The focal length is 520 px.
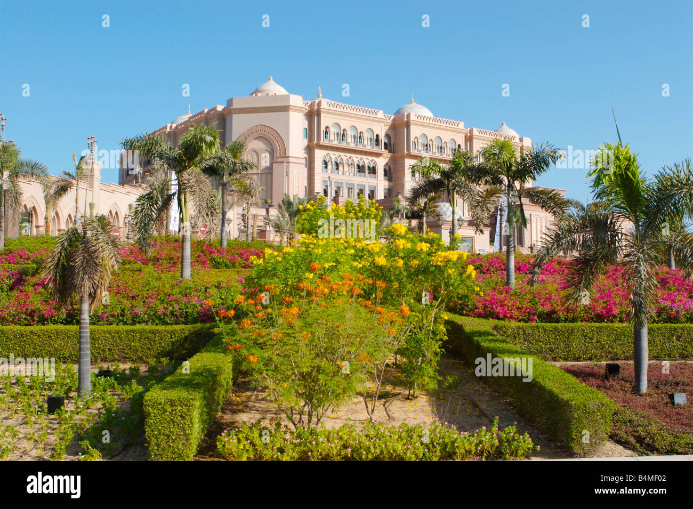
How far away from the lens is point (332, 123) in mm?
50438

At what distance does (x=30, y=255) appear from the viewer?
60.8 feet

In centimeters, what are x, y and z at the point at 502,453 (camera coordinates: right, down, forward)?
(210, 267, 695)

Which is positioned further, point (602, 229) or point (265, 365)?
point (602, 229)

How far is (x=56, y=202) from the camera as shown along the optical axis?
2556 centimetres

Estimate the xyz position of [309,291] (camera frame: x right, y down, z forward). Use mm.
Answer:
(-677, 692, 9578)

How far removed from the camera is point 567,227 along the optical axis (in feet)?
31.7

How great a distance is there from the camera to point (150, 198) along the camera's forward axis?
15.8 m

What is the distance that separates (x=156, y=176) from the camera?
29.5 m

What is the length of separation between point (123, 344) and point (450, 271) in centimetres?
775

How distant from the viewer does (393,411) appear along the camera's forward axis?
886 centimetres

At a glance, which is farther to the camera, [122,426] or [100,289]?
[100,289]

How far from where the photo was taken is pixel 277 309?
329 inches

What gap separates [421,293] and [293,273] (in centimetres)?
248

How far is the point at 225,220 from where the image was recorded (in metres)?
23.3

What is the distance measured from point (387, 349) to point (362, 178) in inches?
1773

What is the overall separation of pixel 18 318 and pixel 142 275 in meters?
3.79

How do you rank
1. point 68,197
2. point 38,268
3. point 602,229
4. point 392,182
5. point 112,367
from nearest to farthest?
point 602,229
point 112,367
point 38,268
point 68,197
point 392,182

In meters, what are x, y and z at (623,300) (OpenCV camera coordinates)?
(6.89, 1.15, 12.85)

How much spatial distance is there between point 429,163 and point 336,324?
15206 mm

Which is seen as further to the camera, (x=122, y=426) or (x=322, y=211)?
(x=322, y=211)

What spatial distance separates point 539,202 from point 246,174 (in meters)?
14.2

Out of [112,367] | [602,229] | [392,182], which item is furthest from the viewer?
[392,182]
